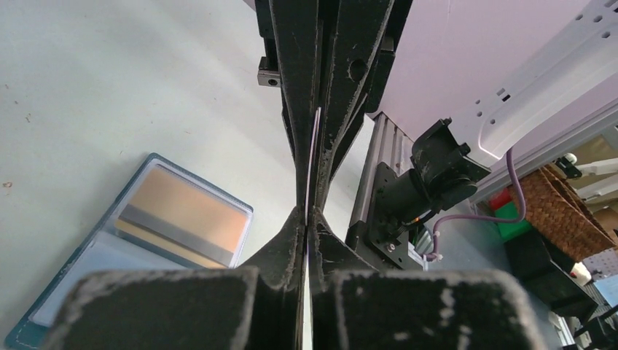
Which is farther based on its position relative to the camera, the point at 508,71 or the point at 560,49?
the point at 508,71

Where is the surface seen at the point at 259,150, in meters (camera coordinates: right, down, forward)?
(-0.060, -0.030, 0.367)

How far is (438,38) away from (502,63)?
0.132 meters

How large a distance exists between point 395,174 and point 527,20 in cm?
36.5

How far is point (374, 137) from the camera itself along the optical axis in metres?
0.612

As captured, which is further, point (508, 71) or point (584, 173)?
point (584, 173)

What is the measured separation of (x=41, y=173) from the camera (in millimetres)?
209

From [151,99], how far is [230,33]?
0.236m

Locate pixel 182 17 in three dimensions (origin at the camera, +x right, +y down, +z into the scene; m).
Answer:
(-0.177, -0.218, 0.428)

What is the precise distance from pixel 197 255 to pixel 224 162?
11.6cm

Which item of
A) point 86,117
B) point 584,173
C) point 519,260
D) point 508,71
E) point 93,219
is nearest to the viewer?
point 93,219

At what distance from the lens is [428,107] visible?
0.686 m

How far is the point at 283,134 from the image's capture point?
418 mm

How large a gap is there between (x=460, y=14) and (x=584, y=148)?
0.828 meters

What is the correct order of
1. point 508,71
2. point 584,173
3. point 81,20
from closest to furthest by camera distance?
1. point 81,20
2. point 508,71
3. point 584,173

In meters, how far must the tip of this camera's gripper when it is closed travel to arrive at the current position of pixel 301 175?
0.019

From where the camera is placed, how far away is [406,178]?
1.402 ft

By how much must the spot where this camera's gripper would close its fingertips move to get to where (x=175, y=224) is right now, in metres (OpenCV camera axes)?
(-0.098, 0.018, 0.081)

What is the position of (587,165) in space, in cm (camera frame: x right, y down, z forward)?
(94.0, -3.5, 105.5)

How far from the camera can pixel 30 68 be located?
0.809 ft

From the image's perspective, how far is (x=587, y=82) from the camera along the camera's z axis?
0.287m

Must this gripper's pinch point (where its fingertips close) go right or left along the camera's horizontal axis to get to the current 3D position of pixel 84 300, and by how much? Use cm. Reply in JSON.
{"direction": "left", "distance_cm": 2.2}

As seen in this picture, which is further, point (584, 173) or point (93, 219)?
point (584, 173)

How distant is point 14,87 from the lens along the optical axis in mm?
231

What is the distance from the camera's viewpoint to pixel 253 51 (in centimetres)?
50.3

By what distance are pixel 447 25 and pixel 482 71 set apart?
11.5cm

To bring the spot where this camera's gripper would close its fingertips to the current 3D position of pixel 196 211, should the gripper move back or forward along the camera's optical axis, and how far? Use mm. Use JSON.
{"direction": "forward", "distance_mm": 96}
